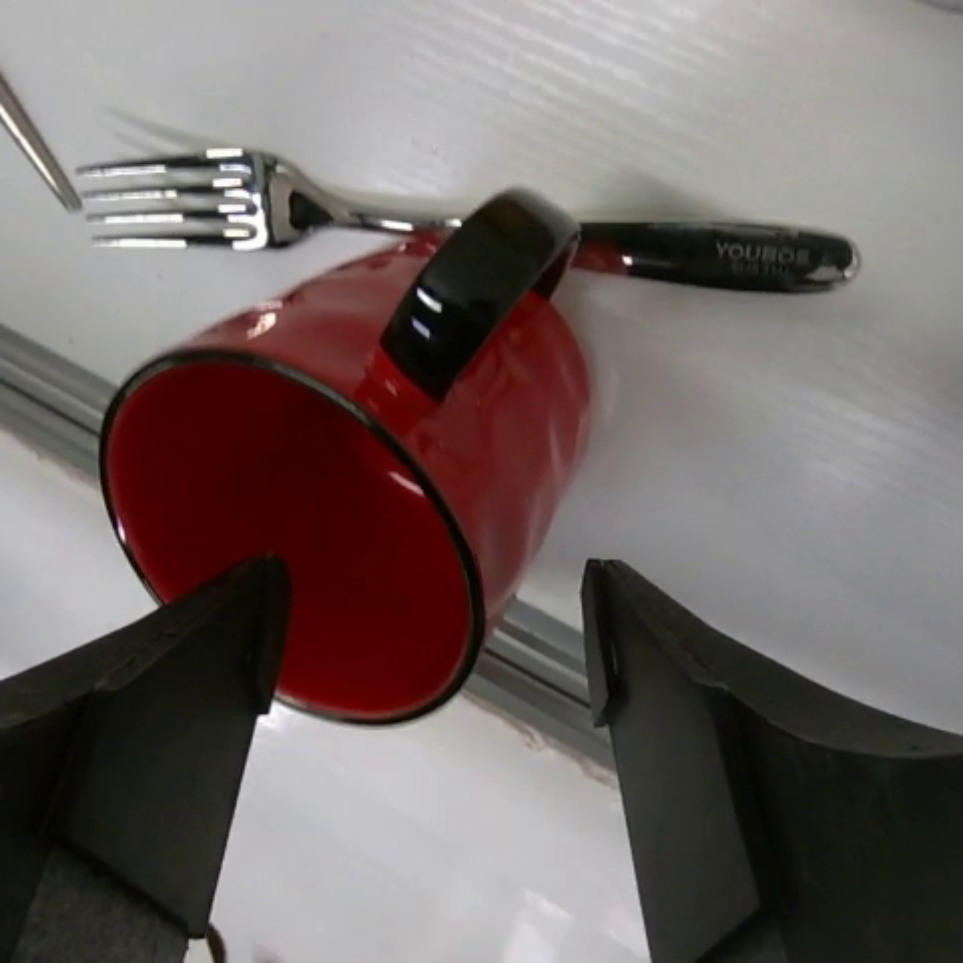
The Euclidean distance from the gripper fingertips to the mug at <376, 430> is 3.5 cm.
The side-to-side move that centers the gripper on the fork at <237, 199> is 5.7 cm to the left.
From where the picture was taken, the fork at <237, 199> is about 21.6 cm away.
